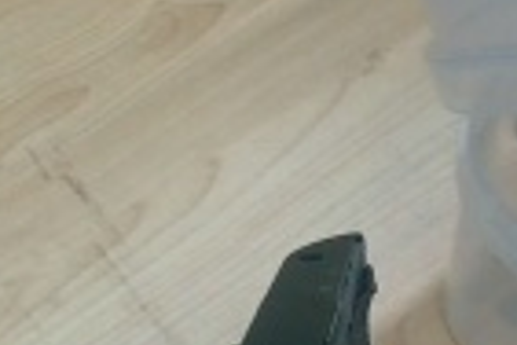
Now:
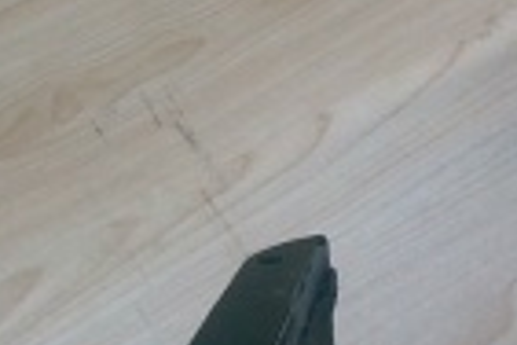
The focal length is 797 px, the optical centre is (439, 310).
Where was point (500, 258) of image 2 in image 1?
[392, 294]
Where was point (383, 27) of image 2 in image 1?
[268, 67]
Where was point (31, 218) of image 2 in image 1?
out of view
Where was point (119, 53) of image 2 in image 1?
[1, 105]
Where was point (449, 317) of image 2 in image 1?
out of view
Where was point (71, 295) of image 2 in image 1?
out of view
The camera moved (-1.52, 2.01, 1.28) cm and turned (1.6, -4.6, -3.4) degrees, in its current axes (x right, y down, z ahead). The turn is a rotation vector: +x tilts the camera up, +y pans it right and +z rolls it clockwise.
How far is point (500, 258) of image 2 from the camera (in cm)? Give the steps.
In image 1: (392, 294)
Lens distortion: small
Without the rotation = (392, 294) rotated by (-1.6, 4.6, 3.4) degrees = (456, 315)
Disparity in y = 315 - 258 = 57 px
Pixels from centre = 315 - 310 = 5 px
Depth = (focal length * move down - pixels from centre * move ahead) / disparity = (797 * 2.01 - 5 * 1.28) / 57 = (1601.97 - 6.4) / 57 = 1595.57 / 57 = 28.0 cm
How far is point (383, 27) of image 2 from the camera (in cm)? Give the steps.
In image 1: (268, 67)
Lens distortion: small
Without the rotation = (268, 67) rotated by (-1.6, 4.6, 3.4) degrees = (349, 87)
Disparity in y = 87 - 27 = 60 px
Pixels from centre = 87 - 310 = -223 px
Depth = (focal length * move down - pixels from centre * move ahead) / disparity = (797 * 2.01 - (-223) * 1.28) / 60 = (1601.97 - (-285.44)) / 60 = 1887.41 / 60 = 31.5 cm
